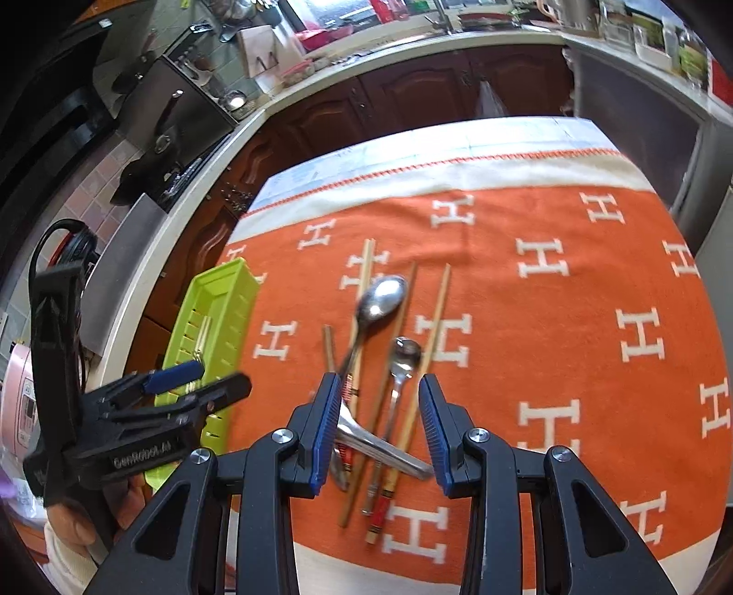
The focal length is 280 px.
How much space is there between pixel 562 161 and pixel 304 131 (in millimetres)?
915

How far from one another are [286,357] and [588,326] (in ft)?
0.91

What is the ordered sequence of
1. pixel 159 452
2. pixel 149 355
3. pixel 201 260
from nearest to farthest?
pixel 159 452
pixel 149 355
pixel 201 260

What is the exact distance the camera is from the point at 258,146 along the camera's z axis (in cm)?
74.3

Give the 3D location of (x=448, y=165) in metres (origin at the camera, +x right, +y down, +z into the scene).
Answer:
(0.091, -0.197, 0.326)

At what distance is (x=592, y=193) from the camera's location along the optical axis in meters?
0.23

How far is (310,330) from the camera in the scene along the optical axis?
276 mm

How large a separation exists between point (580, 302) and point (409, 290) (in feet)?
0.50

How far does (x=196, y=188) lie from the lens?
1.654ft

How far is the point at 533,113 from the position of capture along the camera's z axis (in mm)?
693

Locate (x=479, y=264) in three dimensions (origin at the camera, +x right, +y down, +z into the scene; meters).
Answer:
(0.091, -0.046, 0.240)

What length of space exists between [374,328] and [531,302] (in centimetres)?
13.6

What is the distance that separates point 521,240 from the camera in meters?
0.23

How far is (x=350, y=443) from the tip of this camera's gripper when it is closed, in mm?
84

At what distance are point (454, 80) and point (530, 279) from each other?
0.87 meters

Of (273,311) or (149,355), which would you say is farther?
(149,355)

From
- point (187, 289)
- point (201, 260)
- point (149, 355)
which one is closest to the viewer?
point (149, 355)

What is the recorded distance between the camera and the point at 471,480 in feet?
0.21

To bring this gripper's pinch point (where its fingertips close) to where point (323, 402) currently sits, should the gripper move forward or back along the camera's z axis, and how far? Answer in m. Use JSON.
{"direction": "back", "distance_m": 0.032}

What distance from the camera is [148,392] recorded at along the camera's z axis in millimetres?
160

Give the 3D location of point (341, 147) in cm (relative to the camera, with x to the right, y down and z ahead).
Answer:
(-14.4, -63.1, 91.6)

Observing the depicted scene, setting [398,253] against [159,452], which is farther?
[398,253]

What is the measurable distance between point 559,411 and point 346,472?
6.42 inches

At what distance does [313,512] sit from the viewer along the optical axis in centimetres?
18.5

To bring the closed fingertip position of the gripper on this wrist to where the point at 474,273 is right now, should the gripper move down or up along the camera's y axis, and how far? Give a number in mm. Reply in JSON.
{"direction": "up", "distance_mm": 73}

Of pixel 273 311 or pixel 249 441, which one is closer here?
pixel 249 441

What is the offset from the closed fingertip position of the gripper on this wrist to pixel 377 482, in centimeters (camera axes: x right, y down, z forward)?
(-0.3, 8.5, 4.9)
